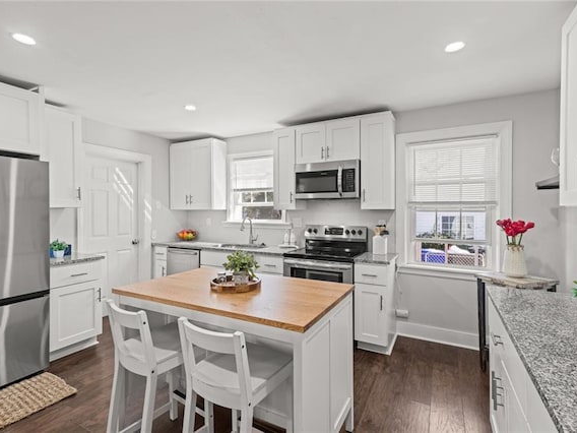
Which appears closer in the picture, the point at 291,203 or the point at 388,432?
the point at 388,432

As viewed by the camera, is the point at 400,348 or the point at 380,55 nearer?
the point at 380,55

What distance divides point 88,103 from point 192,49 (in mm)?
1753

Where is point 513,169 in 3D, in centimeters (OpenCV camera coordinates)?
(222, -47, 317)

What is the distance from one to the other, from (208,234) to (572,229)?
4.32 m

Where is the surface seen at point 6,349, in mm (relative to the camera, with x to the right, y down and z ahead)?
(-2235, 1050, 2430)

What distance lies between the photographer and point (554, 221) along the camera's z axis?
3016 millimetres

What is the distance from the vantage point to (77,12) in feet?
5.85

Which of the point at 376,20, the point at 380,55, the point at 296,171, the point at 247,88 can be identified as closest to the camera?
the point at 376,20

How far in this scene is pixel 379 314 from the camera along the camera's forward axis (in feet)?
10.3

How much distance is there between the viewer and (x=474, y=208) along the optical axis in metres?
3.40

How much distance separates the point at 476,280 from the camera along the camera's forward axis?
10.1 feet

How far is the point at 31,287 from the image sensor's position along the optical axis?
8.53ft

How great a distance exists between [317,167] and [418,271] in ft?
5.44

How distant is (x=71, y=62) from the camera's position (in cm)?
238

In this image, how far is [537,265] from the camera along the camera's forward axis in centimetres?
309

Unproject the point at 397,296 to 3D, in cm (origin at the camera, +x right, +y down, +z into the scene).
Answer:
(126, 92, 367)

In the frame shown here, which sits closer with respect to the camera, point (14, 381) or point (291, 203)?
point (14, 381)

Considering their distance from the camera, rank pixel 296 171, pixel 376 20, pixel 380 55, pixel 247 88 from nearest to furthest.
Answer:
1. pixel 376 20
2. pixel 380 55
3. pixel 247 88
4. pixel 296 171

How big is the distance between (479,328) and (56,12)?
3976 mm

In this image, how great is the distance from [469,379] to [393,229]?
162 cm

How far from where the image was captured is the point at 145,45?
214cm

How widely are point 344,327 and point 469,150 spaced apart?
100 inches
